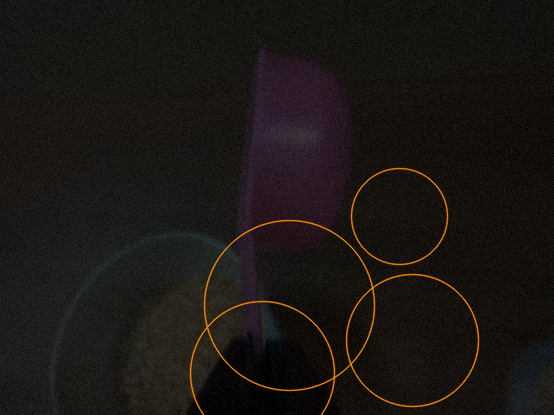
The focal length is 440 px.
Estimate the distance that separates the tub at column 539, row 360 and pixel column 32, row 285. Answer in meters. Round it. 0.50
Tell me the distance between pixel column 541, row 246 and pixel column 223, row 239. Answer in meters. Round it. 0.29
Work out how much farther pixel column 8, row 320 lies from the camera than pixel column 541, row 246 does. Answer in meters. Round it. 0.11
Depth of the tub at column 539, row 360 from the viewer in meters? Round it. 0.26
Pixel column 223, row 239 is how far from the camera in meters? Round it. 0.46
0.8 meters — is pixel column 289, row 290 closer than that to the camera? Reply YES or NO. YES.
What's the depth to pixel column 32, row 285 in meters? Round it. 0.50
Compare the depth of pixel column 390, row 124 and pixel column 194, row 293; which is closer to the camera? pixel column 194, row 293
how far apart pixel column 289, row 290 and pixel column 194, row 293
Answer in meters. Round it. 0.09
